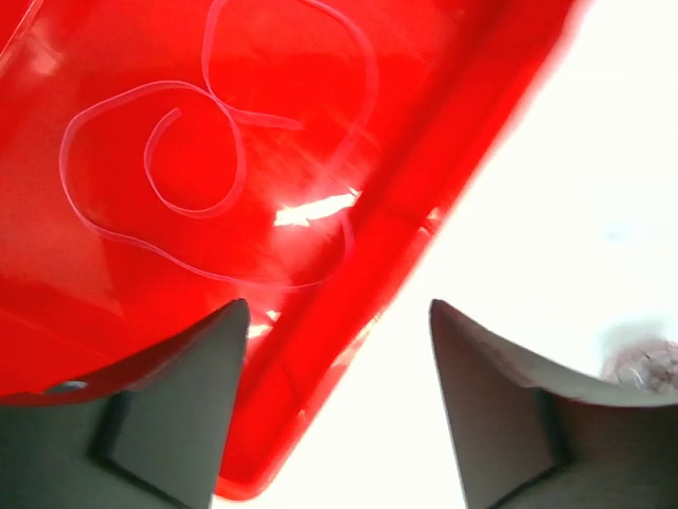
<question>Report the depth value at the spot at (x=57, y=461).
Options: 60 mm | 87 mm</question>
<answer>60 mm</answer>
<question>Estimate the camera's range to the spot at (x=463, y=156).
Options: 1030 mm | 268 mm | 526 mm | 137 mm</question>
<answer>268 mm</answer>
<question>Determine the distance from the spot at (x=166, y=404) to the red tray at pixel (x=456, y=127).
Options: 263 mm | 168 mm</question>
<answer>263 mm</answer>
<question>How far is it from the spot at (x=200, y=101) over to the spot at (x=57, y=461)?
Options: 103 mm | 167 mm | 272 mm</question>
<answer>272 mm</answer>
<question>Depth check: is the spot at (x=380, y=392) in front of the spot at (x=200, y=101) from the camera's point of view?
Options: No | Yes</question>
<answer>No</answer>
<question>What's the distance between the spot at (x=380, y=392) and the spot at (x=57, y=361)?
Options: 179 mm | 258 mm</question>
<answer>258 mm</answer>
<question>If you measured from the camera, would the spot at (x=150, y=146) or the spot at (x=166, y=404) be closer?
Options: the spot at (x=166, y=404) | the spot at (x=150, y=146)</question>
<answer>the spot at (x=166, y=404)</answer>
